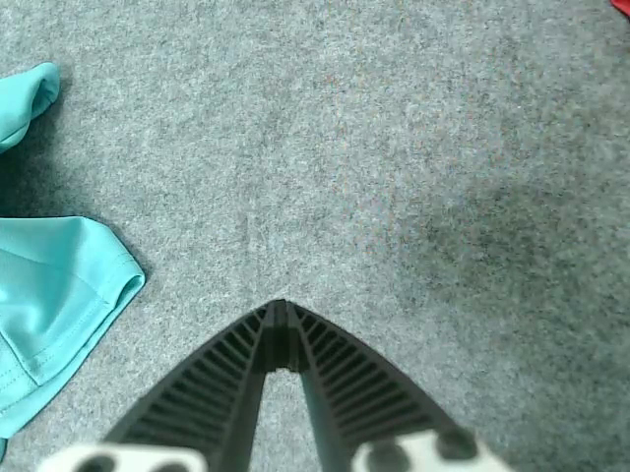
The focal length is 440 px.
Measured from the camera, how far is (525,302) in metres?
0.211

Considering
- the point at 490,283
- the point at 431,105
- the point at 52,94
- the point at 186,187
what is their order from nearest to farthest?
1. the point at 490,283
2. the point at 431,105
3. the point at 186,187
4. the point at 52,94

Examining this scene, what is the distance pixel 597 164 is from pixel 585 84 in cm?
4.2

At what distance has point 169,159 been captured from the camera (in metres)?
0.270

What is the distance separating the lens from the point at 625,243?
0.206 metres

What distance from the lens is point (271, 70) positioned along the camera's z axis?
0.869ft

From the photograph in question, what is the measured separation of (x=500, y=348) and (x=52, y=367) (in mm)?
244

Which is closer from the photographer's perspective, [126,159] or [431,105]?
[431,105]

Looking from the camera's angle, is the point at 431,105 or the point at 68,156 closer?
the point at 431,105

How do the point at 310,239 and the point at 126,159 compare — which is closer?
the point at 310,239

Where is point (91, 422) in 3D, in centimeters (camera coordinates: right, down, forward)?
(-12.6, 10.5, 25.2)

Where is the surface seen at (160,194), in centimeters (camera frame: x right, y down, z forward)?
(-9.2, -2.6, 26.8)

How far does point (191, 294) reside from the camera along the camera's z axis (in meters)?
0.251

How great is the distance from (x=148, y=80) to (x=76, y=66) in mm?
58

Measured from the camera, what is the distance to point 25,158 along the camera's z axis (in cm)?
29.6

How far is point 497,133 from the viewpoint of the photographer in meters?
0.228

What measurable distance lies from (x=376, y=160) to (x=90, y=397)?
0.210m

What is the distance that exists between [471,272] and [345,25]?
15.8cm

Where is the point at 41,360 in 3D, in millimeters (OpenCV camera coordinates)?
(-157, 71, 258)

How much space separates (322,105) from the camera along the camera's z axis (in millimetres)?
253

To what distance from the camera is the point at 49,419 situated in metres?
0.258

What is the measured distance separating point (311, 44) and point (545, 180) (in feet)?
0.491

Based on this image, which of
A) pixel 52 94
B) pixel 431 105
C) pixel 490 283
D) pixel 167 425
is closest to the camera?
pixel 167 425
